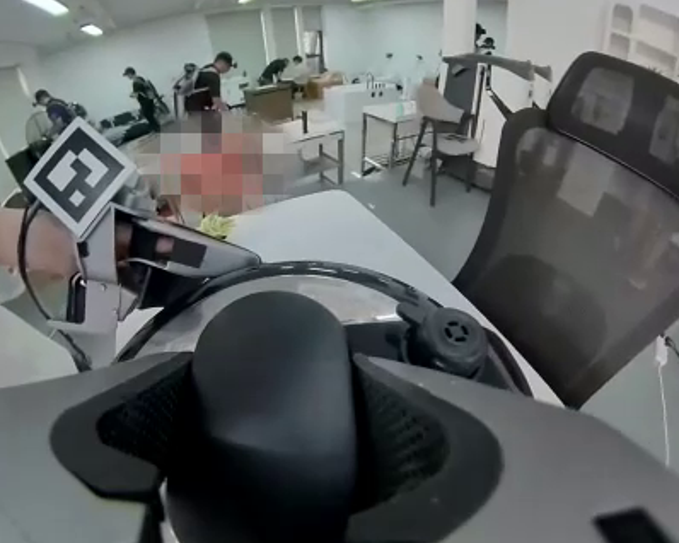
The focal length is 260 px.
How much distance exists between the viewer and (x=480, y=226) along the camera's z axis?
190.8 centimetres

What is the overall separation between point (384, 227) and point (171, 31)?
635.8cm

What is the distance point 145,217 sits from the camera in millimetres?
143

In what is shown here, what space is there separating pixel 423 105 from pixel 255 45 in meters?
5.053

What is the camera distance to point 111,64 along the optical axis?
9.233 feet

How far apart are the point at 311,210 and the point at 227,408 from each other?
1.840 ft

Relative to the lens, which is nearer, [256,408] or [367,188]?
[256,408]

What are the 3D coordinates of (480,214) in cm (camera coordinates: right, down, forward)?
(113.8, -41.8, 200.3)

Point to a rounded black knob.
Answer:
(270, 378)

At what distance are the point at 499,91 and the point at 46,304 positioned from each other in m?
2.561

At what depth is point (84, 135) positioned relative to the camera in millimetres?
97

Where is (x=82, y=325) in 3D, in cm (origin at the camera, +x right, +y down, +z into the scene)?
(-18.6, 5.0, 13.4)

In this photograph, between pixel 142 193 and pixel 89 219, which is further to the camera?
pixel 142 193

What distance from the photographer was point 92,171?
0.339 ft

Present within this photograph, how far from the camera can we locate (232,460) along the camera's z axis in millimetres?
79

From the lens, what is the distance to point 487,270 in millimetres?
632

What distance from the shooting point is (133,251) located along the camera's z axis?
144 mm

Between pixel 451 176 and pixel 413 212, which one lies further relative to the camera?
pixel 451 176
